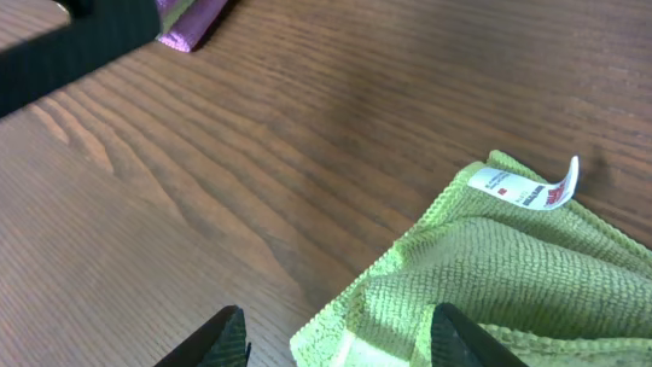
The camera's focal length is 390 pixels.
**Question:** How far ahead of the fingertips, along the gripper's axis, is the cloth at (591,307)?
**Answer:** ~0.5 in

**Question:** What's the left-right separation from the fingertips to the cloth at (591,307)?
**Answer:** right by 2.8 in

